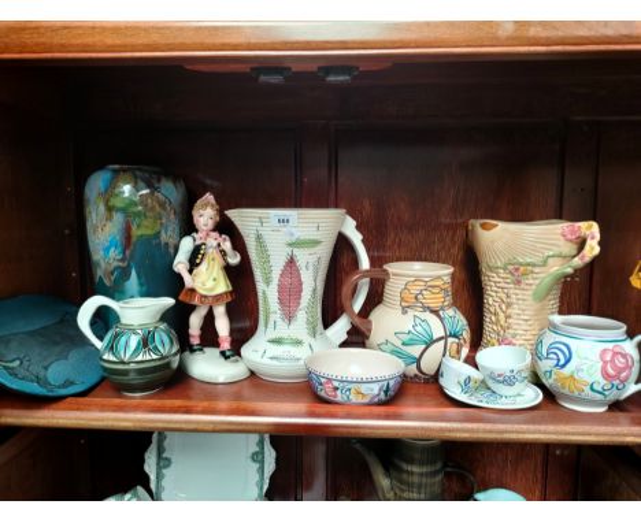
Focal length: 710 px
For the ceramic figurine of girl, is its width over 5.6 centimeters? yes
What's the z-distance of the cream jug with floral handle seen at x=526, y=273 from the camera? 92.7 centimeters
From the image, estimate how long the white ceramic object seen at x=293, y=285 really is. 22.6 centimeters
